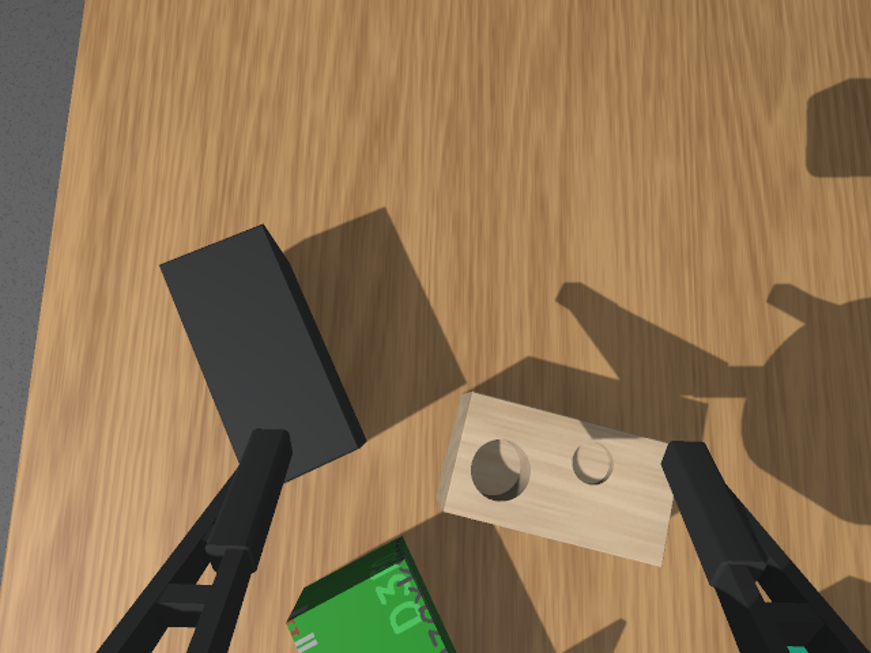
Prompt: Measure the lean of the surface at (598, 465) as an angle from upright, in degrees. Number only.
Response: 90

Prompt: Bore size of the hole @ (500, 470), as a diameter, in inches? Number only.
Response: 1.0

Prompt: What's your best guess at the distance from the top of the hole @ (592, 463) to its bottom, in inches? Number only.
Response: 0.2

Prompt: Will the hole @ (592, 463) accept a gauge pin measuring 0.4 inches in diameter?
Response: Yes.

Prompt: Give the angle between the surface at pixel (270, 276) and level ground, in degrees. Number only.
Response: 0

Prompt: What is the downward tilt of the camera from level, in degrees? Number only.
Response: 80

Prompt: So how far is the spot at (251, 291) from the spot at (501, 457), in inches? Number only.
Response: 5.2

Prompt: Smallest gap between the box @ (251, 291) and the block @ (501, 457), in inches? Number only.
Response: 1.6

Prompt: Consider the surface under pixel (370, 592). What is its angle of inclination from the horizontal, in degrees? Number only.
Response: 0

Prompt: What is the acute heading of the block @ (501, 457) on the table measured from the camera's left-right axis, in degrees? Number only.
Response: 14

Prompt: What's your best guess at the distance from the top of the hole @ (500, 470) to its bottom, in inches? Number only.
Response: 0.7

